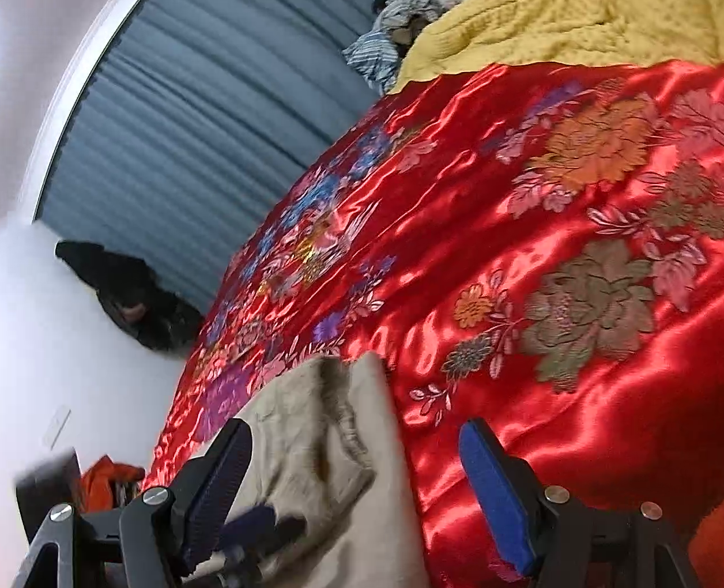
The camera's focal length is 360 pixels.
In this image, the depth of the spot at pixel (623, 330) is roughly 137 millimeters.
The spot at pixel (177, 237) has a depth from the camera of 2430 millimeters.
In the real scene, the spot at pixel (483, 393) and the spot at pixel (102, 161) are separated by 2957 millimeters, point to point.
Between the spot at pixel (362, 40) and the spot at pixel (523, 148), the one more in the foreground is the spot at pixel (523, 148).
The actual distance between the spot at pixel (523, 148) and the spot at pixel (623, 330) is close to 239 millimeters.
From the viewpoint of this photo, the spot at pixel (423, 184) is 460 millimeters away.
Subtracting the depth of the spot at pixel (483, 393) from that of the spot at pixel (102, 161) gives 1845 millimeters.
